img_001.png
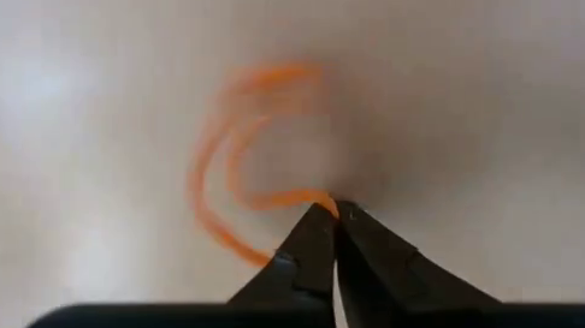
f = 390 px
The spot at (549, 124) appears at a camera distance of 8.8 centimetres.
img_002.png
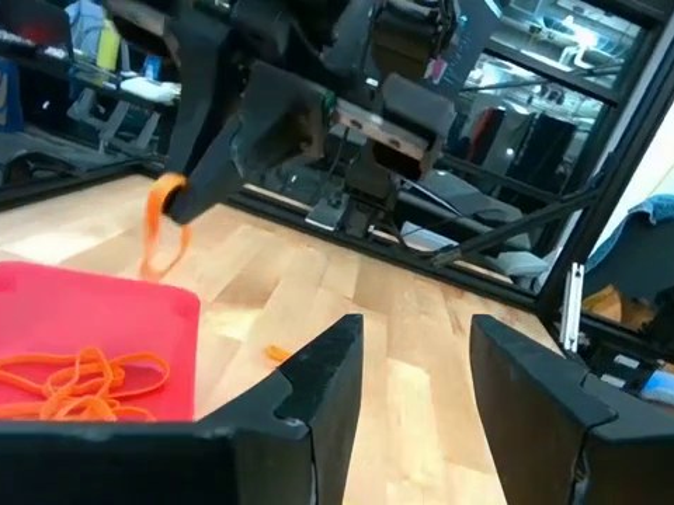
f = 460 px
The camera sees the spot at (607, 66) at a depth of 324.5 centimetres.
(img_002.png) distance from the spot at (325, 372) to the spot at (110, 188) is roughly 67.3 centimetres
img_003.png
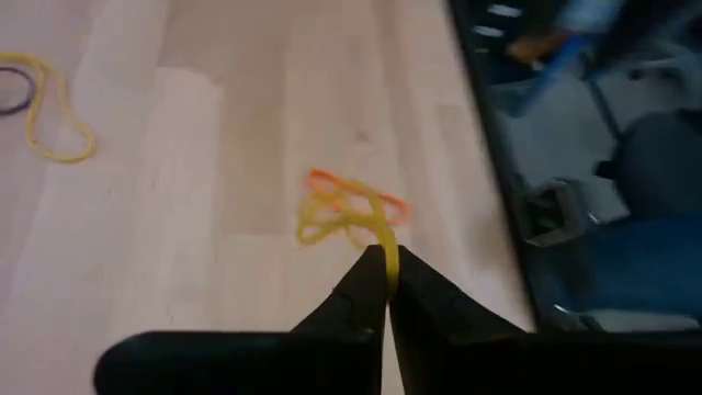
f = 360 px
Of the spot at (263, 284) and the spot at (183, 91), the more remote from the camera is the spot at (183, 91).
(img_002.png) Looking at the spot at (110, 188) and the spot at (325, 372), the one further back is the spot at (110, 188).
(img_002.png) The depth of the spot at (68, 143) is 289.3 centimetres.
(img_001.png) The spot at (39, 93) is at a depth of 11.5 centimetres.
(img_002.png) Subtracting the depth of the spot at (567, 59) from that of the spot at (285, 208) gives -250.5 centimetres.
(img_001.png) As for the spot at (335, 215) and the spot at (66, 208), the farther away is the spot at (66, 208).
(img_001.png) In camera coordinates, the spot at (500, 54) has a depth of 8.4 centimetres.
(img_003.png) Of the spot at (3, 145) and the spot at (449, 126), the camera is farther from the spot at (449, 126).
